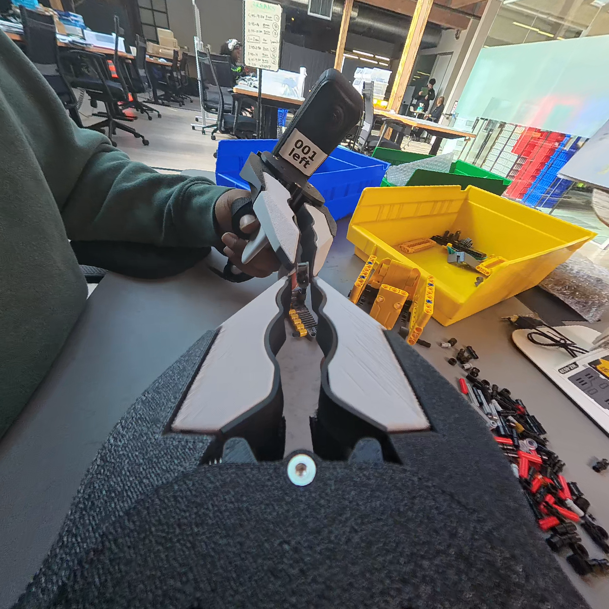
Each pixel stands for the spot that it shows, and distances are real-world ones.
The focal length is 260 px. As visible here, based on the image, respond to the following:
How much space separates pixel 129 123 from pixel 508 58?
19.124ft

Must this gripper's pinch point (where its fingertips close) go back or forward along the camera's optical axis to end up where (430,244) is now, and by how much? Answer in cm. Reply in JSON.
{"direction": "forward", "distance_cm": 33.1}

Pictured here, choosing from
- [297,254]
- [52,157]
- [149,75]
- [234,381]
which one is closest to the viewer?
[234,381]

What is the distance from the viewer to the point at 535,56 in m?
3.62

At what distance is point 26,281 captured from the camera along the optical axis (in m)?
0.19

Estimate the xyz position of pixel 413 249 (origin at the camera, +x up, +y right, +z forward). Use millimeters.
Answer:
(99, 194, 456)

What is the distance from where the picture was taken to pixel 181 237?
319 mm

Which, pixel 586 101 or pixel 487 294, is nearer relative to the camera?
pixel 487 294

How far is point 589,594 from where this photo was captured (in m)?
0.15

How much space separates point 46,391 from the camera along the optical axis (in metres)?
0.19

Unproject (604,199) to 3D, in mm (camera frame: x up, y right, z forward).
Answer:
(104, 297, 252)

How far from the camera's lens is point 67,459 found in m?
0.16

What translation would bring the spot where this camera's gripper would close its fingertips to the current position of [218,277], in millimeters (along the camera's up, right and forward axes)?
(20, -110, 175)

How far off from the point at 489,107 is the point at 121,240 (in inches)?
238.68

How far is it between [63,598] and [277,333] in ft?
0.24

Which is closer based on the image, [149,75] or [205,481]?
[205,481]

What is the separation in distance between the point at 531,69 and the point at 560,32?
610 mm

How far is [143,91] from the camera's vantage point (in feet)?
13.10

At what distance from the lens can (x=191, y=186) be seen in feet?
0.97

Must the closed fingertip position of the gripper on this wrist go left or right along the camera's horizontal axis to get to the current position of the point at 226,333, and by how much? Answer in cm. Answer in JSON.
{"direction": "left", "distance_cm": 2.8}

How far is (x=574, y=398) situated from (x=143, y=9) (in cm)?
769.1

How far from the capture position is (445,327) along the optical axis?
32.2 cm

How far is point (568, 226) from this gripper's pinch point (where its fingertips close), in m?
0.48

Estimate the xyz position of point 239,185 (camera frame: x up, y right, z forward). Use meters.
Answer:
(0.211, -0.116, 0.454)

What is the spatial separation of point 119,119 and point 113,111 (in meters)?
0.44

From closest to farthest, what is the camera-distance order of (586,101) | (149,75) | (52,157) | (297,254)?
1. (297,254)
2. (52,157)
3. (586,101)
4. (149,75)

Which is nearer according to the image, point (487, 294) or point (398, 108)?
point (487, 294)
